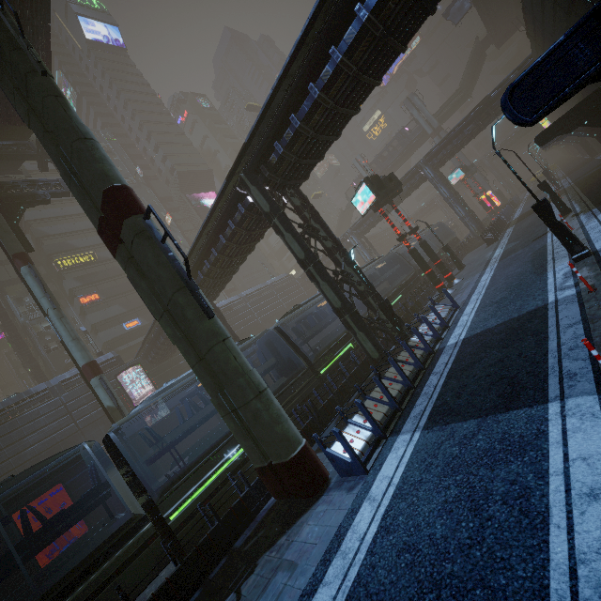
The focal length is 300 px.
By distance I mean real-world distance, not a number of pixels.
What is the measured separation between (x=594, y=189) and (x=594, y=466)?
2404 centimetres

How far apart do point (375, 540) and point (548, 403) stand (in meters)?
3.98

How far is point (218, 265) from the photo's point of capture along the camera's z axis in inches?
776

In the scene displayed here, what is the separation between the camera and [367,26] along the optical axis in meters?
10.1

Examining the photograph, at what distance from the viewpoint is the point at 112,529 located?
8102 mm

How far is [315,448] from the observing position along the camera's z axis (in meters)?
10.8

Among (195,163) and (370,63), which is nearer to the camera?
(370,63)

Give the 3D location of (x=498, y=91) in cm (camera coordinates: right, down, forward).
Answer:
(1999, -2113, 3039)

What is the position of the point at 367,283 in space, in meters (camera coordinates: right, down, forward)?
(3.62, -0.94, 16.22)

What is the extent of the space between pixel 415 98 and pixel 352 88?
54.7 meters

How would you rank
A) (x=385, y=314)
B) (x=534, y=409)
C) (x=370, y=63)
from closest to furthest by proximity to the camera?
(x=534, y=409)
(x=370, y=63)
(x=385, y=314)

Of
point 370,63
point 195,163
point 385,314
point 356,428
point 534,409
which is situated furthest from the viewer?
point 195,163

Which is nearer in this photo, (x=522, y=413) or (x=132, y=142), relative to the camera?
(x=522, y=413)

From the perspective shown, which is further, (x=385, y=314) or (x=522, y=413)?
(x=385, y=314)

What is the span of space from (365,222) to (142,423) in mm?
37853

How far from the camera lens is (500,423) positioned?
5.86 m

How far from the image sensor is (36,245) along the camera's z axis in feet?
143

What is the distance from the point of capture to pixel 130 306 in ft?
147

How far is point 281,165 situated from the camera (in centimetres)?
1412

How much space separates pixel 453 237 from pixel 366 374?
31.6 m

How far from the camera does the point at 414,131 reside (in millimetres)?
57656

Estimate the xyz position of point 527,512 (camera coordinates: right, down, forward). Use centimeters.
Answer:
(302, 282, 400)

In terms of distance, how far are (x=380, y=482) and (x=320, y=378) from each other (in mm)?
8433
